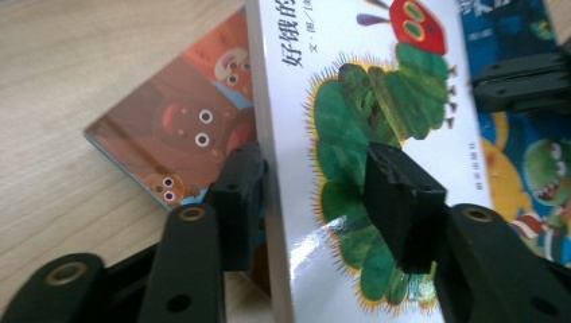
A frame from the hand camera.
Q: which one closer to camera, the brown bear book at pixel (175, 127) or pixel (414, 201)?
[A] the brown bear book at pixel (175, 127) [B] pixel (414, 201)
A: [B]
Q: What is the depth value of pixel (445, 245)?
[A] 0.106 m [B] 0.156 m [C] 0.071 m [D] 0.231 m
A: [C]
Q: Give me the range from the camera to the cover at pixel (350, 86).
[A] 0.123 m [B] 0.249 m [C] 0.030 m [D] 0.060 m
A: [A]
Q: Say the depth of pixel (299, 151).
[A] 0.094 m [B] 0.055 m [C] 0.275 m [D] 0.161 m
A: [A]
Q: Camera distance of pixel (379, 240)?
[A] 0.055 m [B] 0.101 m [C] 0.187 m
A: [B]
